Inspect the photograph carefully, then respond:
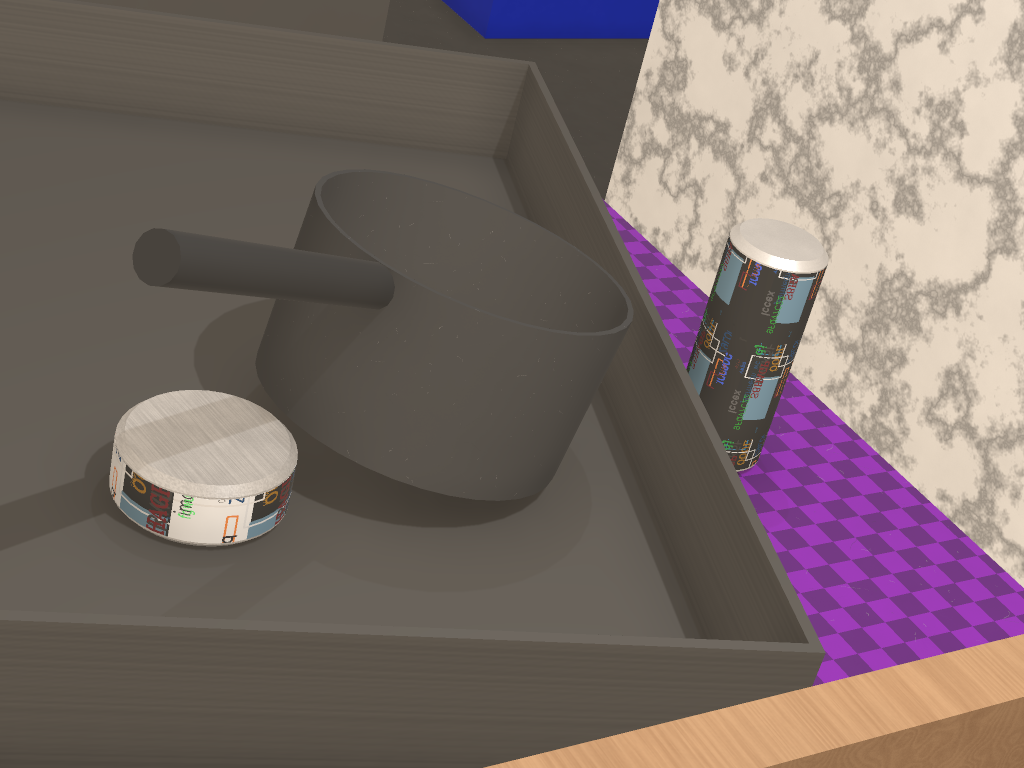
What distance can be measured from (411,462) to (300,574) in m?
0.074

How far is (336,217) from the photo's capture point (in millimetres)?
925

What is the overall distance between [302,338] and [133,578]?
0.460 feet

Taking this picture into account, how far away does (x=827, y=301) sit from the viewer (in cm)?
134.1

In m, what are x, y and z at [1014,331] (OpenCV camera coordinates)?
(0.334, -0.035, 1.187)

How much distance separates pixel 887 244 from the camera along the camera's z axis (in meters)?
1.280

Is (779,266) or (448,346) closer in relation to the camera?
(448,346)

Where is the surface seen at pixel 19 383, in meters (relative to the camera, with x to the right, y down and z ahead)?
(-0.247, 0.000, 0.898)

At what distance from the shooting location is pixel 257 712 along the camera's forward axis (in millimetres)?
695

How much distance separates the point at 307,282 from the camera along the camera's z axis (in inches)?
29.30

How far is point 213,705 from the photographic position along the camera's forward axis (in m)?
0.688

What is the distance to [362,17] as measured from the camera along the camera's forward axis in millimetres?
1492

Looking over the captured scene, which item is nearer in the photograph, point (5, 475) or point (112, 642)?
point (112, 642)

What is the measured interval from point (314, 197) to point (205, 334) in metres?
0.148

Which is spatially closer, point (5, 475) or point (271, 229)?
point (5, 475)

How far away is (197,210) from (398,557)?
33.9 cm

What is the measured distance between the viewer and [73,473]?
2.774ft
